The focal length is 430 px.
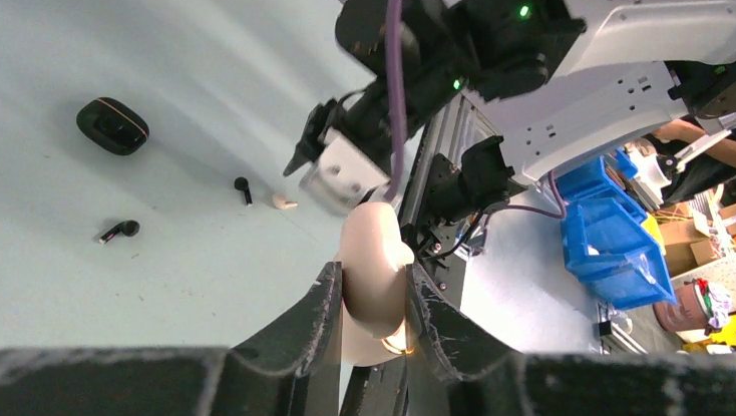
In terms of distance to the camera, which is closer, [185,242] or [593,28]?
[593,28]

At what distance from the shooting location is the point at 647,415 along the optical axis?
30 mm

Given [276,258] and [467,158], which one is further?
[467,158]

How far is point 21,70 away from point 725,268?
162.41 inches

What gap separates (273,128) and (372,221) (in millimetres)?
409

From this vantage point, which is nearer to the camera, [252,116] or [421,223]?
[252,116]

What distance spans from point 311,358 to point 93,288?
348 millimetres

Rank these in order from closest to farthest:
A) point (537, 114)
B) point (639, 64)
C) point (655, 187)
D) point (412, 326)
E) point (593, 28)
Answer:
point (412, 326) → point (593, 28) → point (639, 64) → point (537, 114) → point (655, 187)

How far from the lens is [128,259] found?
1.227 ft

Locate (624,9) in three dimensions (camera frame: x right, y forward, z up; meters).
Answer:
(0.192, 0.317, 0.149)

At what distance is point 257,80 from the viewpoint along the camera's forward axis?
1.797 ft

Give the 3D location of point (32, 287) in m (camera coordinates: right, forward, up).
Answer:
(-0.249, 0.326, -0.059)

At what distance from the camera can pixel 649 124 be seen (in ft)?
1.449

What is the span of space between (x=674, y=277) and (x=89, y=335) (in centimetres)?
397.8

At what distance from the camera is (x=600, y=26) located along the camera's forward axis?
0.308 meters

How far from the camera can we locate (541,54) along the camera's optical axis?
314 millimetres

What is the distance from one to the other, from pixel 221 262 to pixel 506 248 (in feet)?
1.669

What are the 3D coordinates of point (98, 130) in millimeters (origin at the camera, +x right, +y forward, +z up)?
(-236, 386, 68)

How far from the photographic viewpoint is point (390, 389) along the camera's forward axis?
1.570ft

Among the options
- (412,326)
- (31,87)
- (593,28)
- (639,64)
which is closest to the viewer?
(412,326)

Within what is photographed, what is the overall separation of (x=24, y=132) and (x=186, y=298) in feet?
0.620

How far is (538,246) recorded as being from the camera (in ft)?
2.708

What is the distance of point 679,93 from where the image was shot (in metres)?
0.414
